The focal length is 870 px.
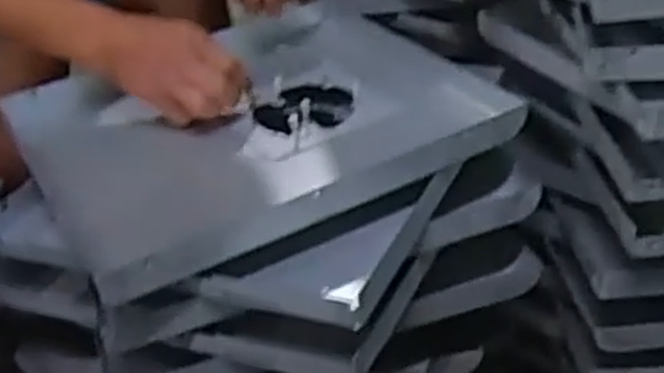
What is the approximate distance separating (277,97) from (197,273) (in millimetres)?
228

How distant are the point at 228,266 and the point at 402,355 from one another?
0.202 m

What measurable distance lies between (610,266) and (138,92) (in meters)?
0.412

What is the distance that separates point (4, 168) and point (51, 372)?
8.81 inches

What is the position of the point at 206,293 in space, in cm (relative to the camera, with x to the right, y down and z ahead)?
(-8.5, 7.3, 59.1)

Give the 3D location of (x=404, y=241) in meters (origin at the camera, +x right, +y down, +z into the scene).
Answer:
(0.051, 0.039, 0.614)

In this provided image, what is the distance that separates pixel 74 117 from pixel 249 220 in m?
0.214

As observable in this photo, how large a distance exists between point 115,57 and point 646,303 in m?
0.477

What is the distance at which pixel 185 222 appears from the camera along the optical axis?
624mm

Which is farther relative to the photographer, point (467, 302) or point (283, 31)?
point (283, 31)

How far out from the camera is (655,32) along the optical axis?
2.159 ft

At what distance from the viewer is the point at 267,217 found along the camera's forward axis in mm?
630

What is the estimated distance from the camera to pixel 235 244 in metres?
0.608

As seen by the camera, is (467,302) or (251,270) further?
(467,302)

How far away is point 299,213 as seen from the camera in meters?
0.634

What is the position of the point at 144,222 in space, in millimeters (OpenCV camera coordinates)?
(-134, 26, 626)

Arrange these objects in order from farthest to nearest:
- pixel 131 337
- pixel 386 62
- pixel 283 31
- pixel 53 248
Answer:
pixel 283 31 > pixel 386 62 > pixel 53 248 > pixel 131 337

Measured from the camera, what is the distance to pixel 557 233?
808 mm

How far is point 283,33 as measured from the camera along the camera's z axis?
0.866 metres

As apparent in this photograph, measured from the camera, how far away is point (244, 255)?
0.606m

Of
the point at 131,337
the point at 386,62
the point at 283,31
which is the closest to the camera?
the point at 131,337

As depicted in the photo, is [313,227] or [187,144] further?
[187,144]

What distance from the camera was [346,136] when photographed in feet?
2.315
